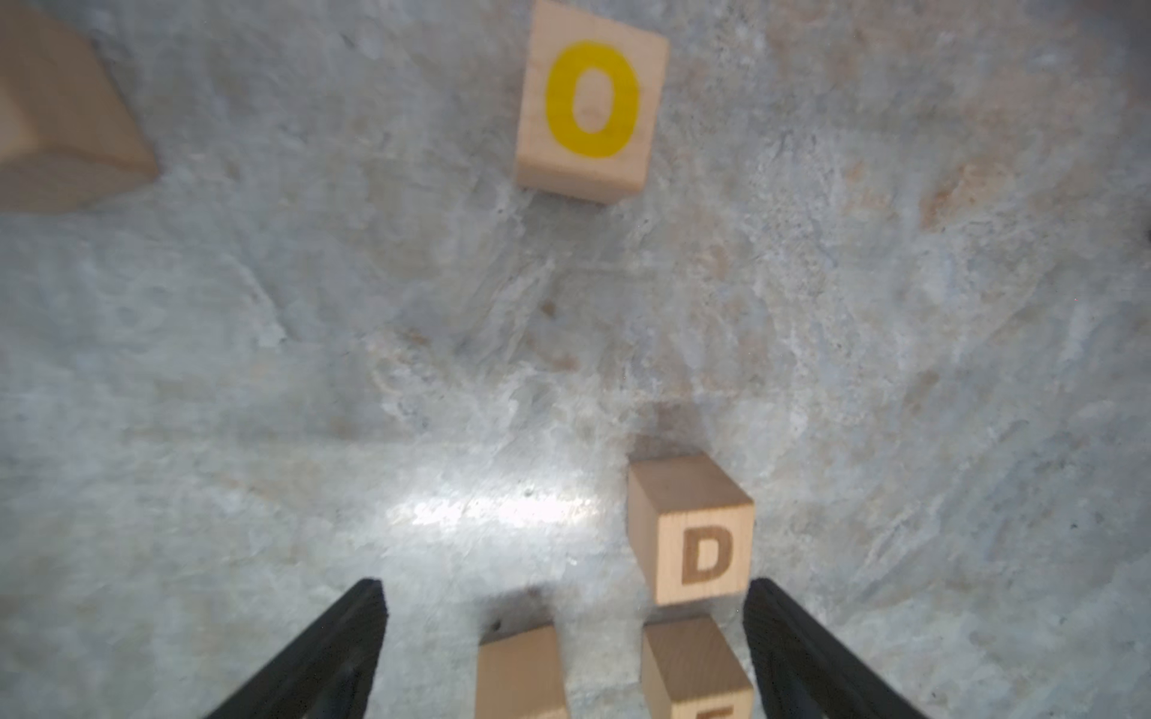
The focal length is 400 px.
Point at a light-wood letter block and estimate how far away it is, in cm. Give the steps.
Location: (521, 670)
Edges: (477, 671), (562, 671)
Apparent size = 562 − 477 = 85 px
Actual size ≈ 3.0 cm
Depth = focal length × actual size / apparent size = 400 × 3.0 / 85 = 14.1 cm
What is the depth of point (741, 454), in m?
0.15
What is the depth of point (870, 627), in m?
0.18
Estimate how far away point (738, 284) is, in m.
0.13
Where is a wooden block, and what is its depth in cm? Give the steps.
Location: (597, 63)
Edges: (523, 91), (656, 115)
Apparent size = √((656 − 523)² + (115 − 91)²) = 135 px
Actual size ≈ 2.9 cm
Depth = focal length × actual size / apparent size = 400 × 2.9 / 135 = 8.6 cm
